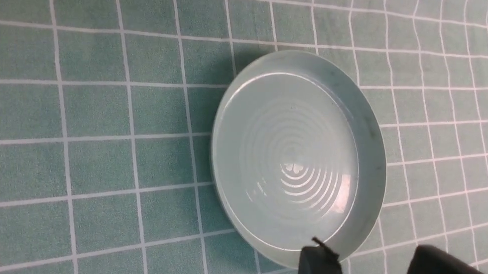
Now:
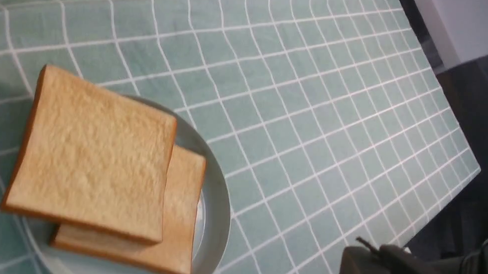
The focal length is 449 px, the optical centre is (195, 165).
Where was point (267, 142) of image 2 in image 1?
[426, 144]
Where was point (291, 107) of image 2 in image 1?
[460, 115]
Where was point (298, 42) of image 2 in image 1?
[485, 49]
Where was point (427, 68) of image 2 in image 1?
out of view
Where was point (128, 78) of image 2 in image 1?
[314, 44]
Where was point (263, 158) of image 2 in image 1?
[418, 159]
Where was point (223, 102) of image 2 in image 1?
[394, 90]
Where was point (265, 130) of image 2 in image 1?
[428, 131]
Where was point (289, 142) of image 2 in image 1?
[448, 151]
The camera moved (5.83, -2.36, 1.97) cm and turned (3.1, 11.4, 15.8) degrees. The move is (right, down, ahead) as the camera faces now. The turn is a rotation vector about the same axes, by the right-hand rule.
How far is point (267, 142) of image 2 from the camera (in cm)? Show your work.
In image 1: (426, 144)
Lens distortion: small
Without the rotation = (426, 144) rotated by (-3.1, -11.4, -15.8) degrees = (313, 123)
Parallax in x = 313 − 267 = 46 px
Pixels from centre = 313 − 195 = 118 px
Depth = (focal length × move right − pixels from centre × move ahead) / parallax = (449 × 5.83 − 118 × 1.97) / 46 = (2617.67 − 232.46) / 46 = 2385.21 / 46 = 51.9 cm
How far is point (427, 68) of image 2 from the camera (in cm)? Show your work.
In image 1: out of view, so can't triangulate
Estimated depth ≈ 89.5 cm
